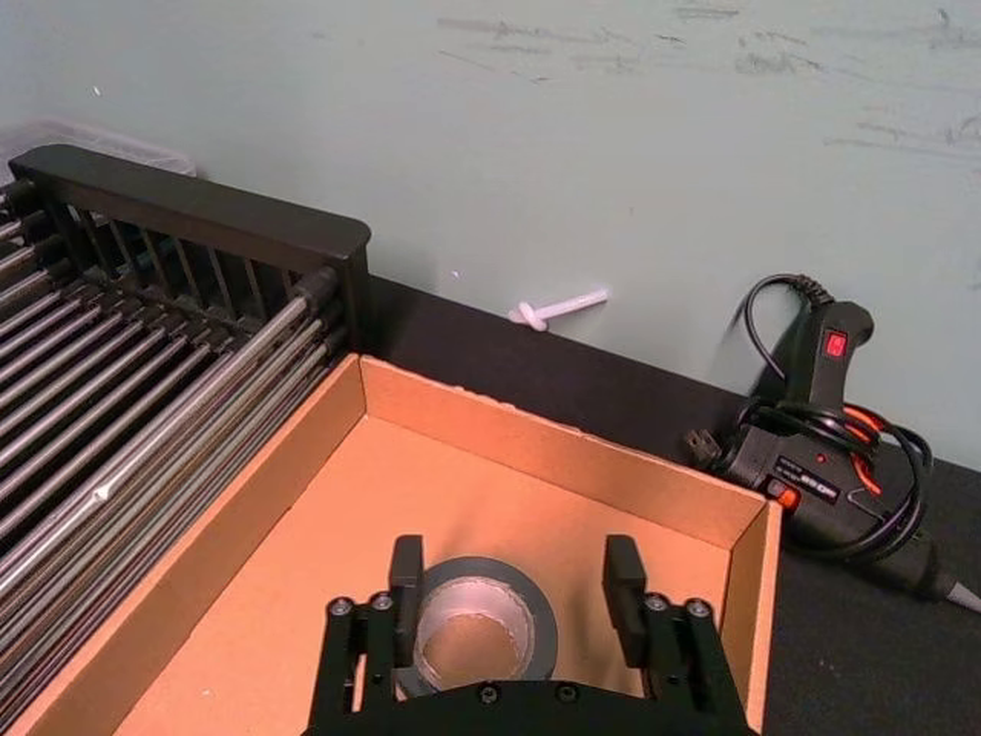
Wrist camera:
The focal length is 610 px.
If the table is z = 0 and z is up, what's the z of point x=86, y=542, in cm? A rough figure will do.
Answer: 6
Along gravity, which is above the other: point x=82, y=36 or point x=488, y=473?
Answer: point x=82, y=36
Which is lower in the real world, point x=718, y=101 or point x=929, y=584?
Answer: point x=929, y=584
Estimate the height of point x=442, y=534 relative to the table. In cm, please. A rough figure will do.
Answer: 0
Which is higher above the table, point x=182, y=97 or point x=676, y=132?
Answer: point x=676, y=132
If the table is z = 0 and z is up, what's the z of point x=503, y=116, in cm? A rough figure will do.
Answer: 12
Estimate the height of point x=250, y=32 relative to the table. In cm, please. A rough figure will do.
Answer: 14
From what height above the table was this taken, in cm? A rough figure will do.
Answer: 24
